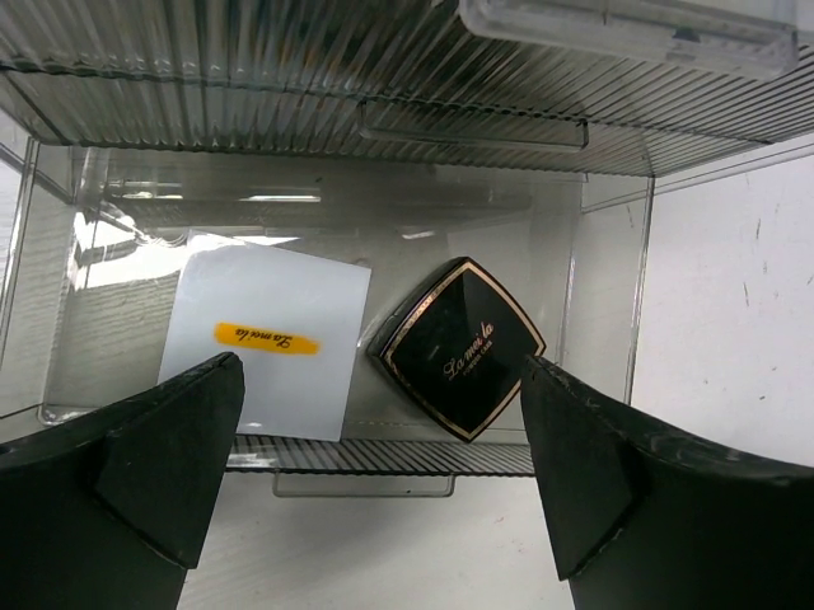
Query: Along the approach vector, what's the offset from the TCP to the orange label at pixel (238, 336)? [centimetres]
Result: 3.4 cm along the approach axis.
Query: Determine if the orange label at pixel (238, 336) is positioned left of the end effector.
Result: yes
